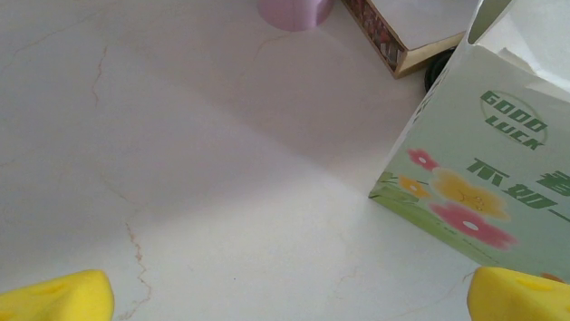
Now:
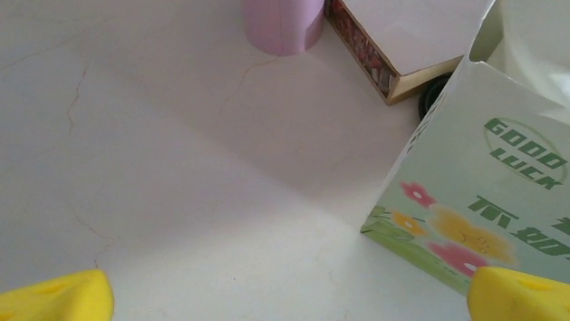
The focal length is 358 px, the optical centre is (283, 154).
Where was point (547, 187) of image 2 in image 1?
[532, 147]
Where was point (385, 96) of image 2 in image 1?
[393, 70]
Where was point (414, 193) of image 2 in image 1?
[419, 158]
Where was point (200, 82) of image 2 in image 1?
[216, 57]
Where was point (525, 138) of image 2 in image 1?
[513, 107]
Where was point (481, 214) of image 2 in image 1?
[478, 174]
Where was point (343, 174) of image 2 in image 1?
[353, 144]
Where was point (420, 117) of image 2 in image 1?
[426, 90]
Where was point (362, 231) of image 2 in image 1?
[371, 196]
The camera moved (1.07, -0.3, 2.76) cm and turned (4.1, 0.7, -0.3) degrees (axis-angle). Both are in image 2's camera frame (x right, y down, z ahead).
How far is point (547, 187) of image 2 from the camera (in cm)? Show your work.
Same point in image 1: (532, 147)
Lens distortion: small
With the camera's turn undone = (532, 147) rotated by (-4.1, -0.7, 0.3) degrees = (526, 174)
Disparity in x = 526 - 547 = -21 px
Pixels from centre = 526 - 283 = 243 px
Depth = (focal length * move right - pixels from centre * move ahead) / disparity = (358 * 1.07 - 243 * 2.76) / (-21) = (383.06 - 670.68) / (-21) = -287.62 / (-21) = 13.7 cm
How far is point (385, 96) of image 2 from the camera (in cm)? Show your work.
Same point in image 1: (393, 70)
Lens distortion: small
With the camera's turn undone = (393, 70) rotated by (-4.1, -0.7, 0.3) degrees = (387, 97)
Disparity in x = 387 - 385 = 2 px, too small to triangulate
Depth by eye ~ 41.4 cm
